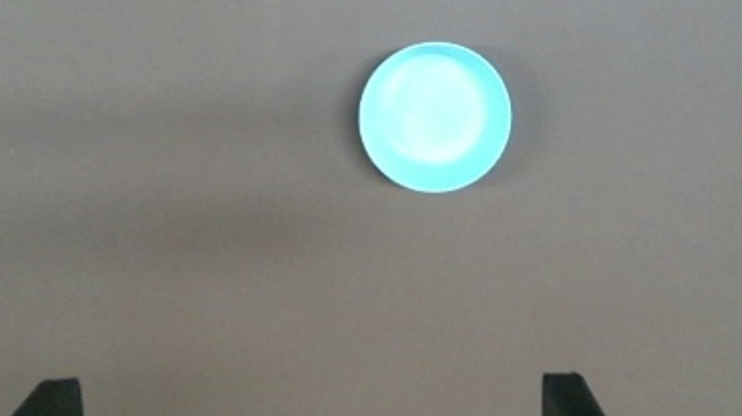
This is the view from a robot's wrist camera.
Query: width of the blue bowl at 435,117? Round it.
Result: roughly 12 cm
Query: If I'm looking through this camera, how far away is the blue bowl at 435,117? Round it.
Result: roughly 64 cm
